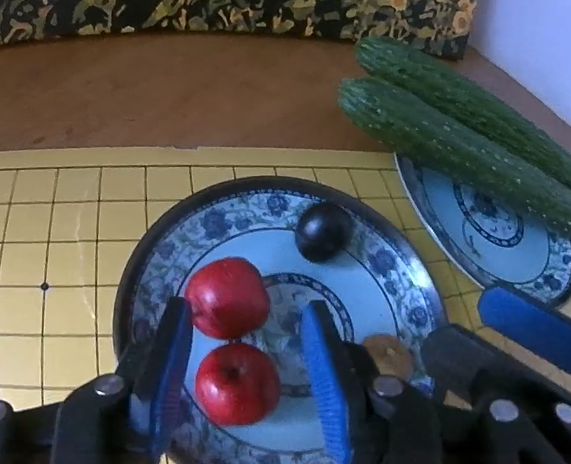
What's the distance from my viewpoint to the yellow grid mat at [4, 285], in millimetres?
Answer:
approximately 138 mm
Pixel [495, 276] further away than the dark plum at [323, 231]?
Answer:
yes
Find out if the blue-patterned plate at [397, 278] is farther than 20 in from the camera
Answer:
no
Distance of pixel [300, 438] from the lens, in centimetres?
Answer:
approximately 14.1 cm
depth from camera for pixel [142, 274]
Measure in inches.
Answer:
approximately 5.9 in
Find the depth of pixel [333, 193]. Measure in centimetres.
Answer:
approximately 19.7 cm
